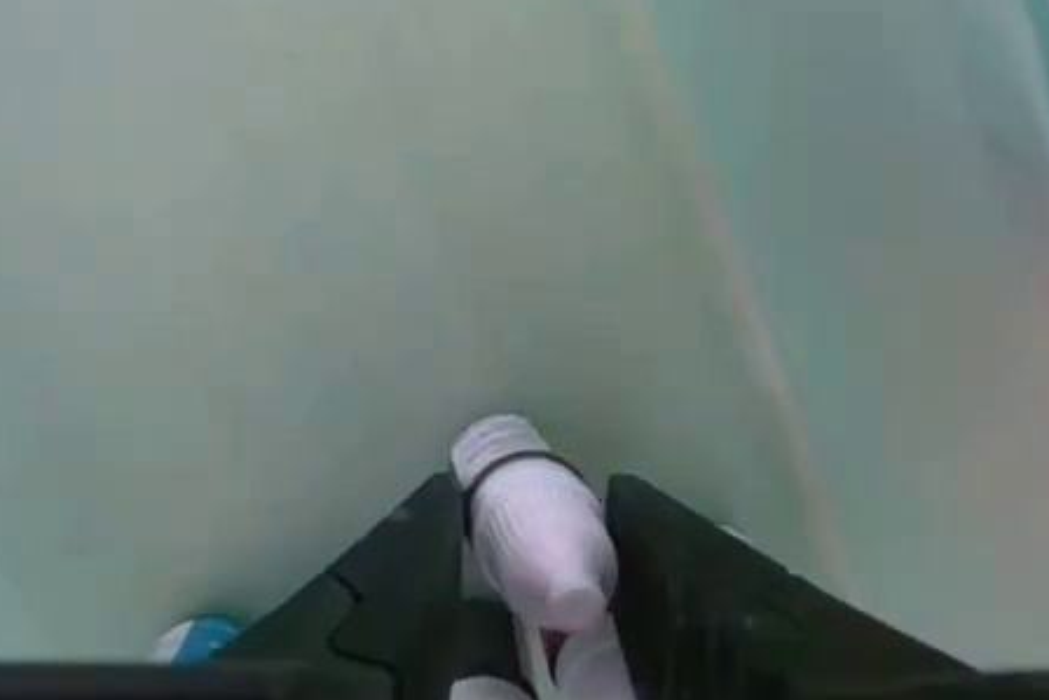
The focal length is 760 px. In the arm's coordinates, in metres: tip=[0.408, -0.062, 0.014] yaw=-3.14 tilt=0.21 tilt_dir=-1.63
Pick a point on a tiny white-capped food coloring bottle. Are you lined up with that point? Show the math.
Tiny white-capped food coloring bottle: at (528, 525)
Spot straight below the gripper: (545, 527)
Gap right in the picture ≈ -0.004 m
Gap up in the picture ≈ 0.006 m
Picture right, in the arm's axes = (cos(yaw), sin(yaw)) = (cos(-3.14), sin(-3.14)) = (-1.000, -0.002)
Picture up, in the arm's axes = (-sin(yaw), cos(yaw)) = (0.002, -1.000)
Move = gap right × picture right + gap up × picture up = -0.004 × (-1.000, -0.002) + 0.006 × (0.002, -1.000) = (0.004, -0.006) m
Goal = tip + move = (0.408, -0.062) + (0.004, -0.006) = (0.412, -0.068) m
Length of the move = √(0.004² + (-0.006)²) = 0.007 m
Lined up (within 0.02 m)? 0.007 < 0.02, so yes
